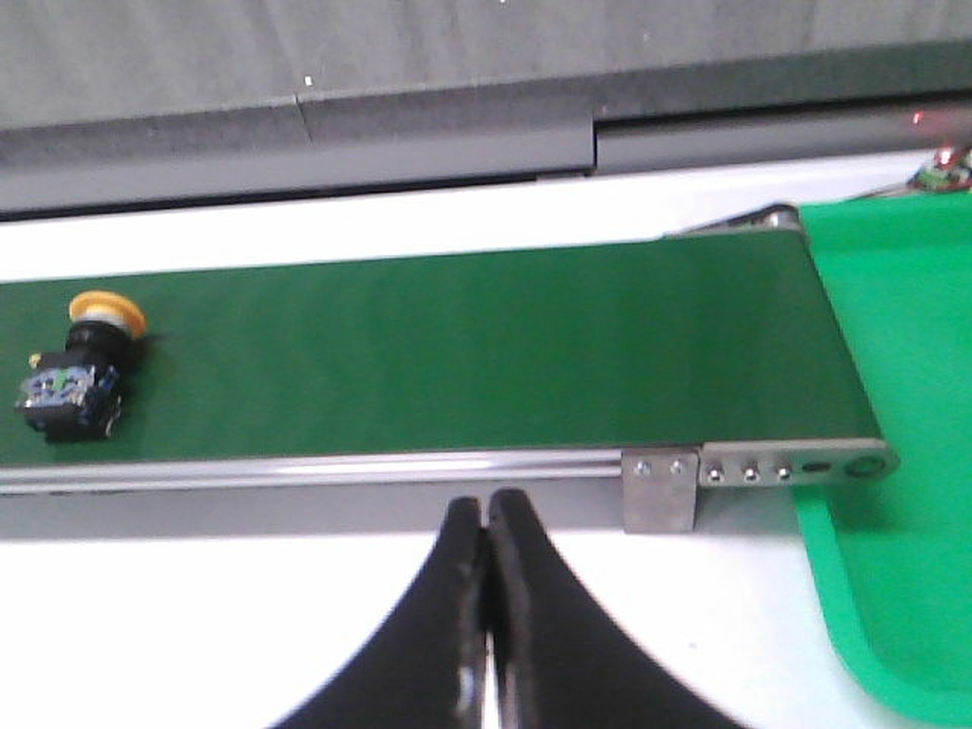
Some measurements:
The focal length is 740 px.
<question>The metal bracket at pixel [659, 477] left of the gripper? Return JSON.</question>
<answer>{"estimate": false}</answer>
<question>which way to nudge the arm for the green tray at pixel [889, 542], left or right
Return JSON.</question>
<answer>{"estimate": "right"}</answer>
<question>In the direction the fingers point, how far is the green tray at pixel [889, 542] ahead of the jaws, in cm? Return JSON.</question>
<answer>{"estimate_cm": 18.9}</answer>
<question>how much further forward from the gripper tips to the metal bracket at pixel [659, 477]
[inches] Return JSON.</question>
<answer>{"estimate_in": 7.5}</answer>
